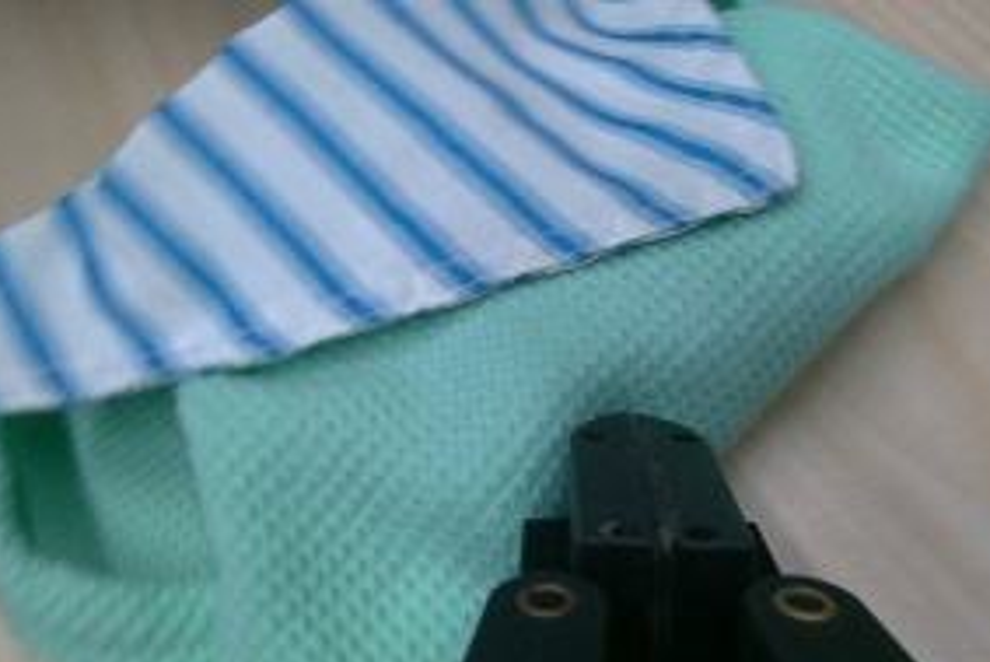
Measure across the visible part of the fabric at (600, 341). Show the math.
Physical size: about 18.4 cm
Endpoints: (13, 625), (984, 157)
Size in pixels = sqrt((984 - 13)^2 + (625 - 157)^2) = 1078 px
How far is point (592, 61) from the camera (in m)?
0.161
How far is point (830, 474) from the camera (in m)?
0.124
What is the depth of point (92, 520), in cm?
11.5
